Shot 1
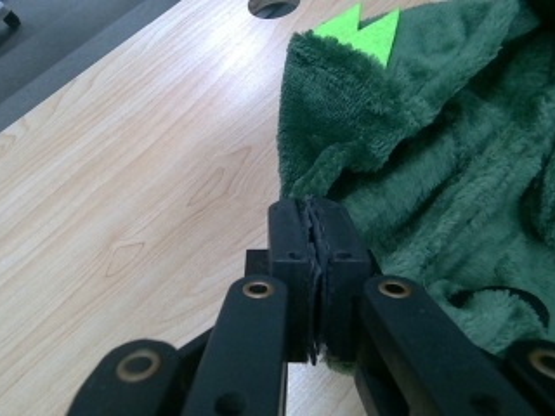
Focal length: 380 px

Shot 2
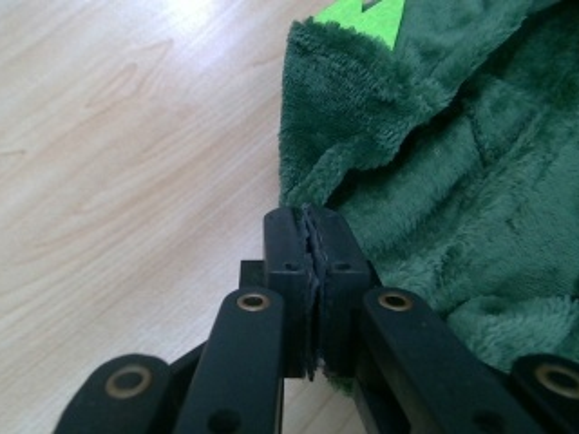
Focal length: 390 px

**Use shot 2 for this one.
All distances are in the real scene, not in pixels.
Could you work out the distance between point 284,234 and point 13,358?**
The distance is about 133 millimetres.

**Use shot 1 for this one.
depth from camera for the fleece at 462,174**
About 134 millimetres from the camera.

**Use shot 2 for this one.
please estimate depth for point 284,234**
Estimated at 88 millimetres.

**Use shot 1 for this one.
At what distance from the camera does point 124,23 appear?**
I'd say 1301 millimetres.

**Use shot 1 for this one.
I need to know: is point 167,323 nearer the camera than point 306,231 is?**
no

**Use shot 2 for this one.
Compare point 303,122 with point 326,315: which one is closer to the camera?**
Point 326,315 sits closer.

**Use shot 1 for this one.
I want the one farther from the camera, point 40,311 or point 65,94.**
Point 65,94 is more distant.

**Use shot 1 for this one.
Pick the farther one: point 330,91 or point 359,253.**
Point 330,91 is the more distant one.

